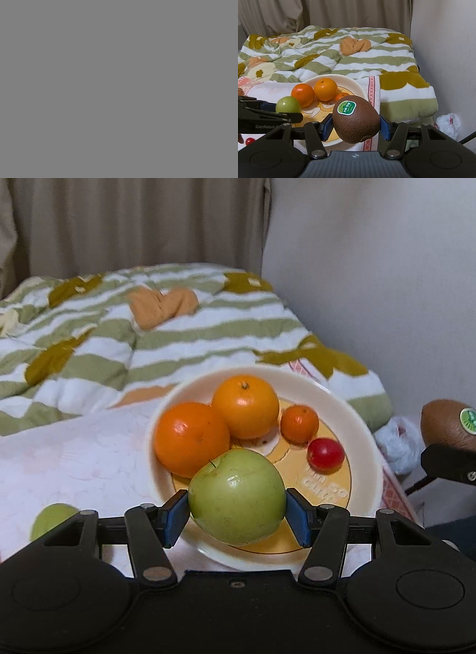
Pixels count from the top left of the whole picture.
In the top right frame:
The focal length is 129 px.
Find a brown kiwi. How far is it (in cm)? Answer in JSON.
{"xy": [356, 119], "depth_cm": 11.4}
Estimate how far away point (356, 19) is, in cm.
123.7
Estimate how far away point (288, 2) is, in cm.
98.8
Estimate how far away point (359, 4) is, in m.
1.116
